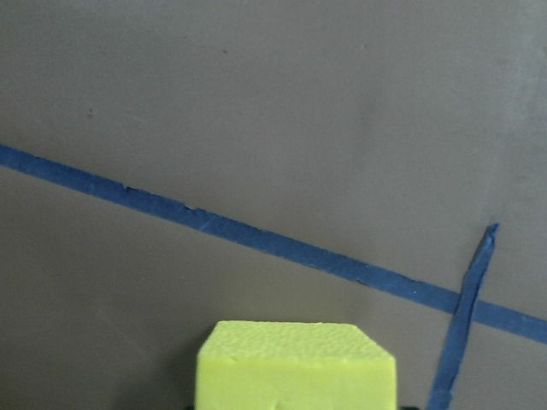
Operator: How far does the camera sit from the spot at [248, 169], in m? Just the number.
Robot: 0.186
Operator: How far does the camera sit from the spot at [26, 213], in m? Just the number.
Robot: 0.186
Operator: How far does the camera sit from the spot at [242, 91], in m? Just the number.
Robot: 0.189
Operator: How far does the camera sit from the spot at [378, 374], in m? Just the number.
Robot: 0.117
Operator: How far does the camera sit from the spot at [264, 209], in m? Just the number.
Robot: 0.184
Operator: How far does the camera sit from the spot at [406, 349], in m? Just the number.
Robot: 0.176
